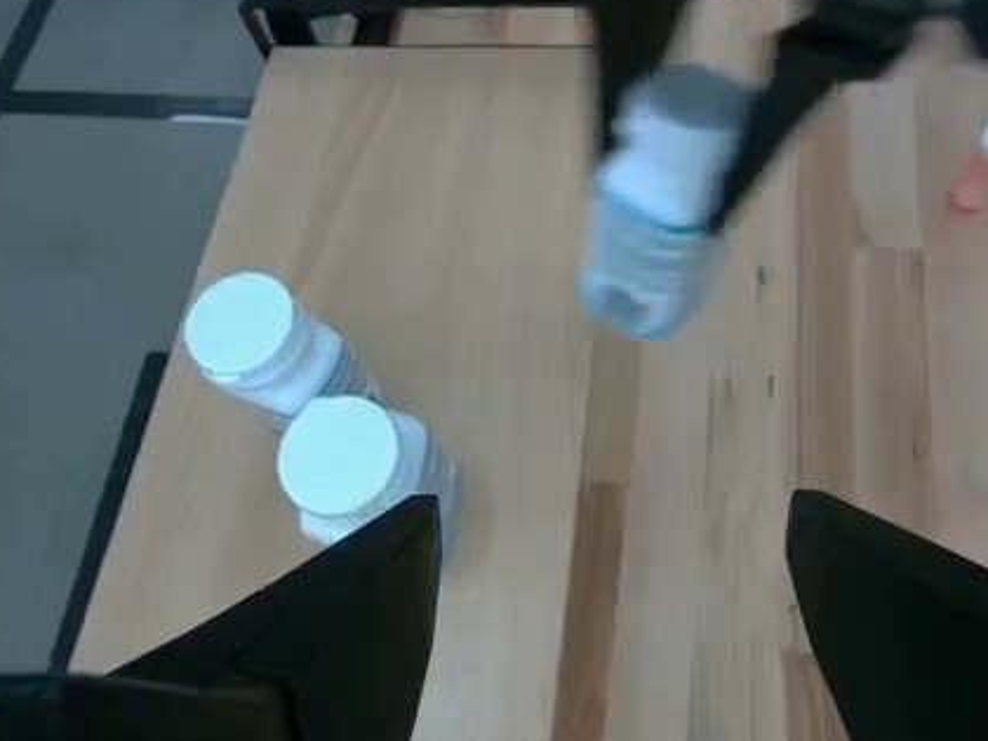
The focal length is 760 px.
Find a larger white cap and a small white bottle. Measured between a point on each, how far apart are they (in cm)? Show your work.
Larger white cap: at (241, 318), depth ~ 25.3 cm
Small white bottle: at (361, 457), depth ~ 23.4 cm
Difference in the image plane ~ 6.3 cm
Depth difference = 25.3 - 23.4 = 1.9 cm
Total distance = sqrt(difference in the image plane**2 + depth difference**2) = sqrt(6.3**2 + 1.9**2) = 6.6 cm
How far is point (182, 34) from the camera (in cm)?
178.1
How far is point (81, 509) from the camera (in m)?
1.325
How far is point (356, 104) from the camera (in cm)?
40.2
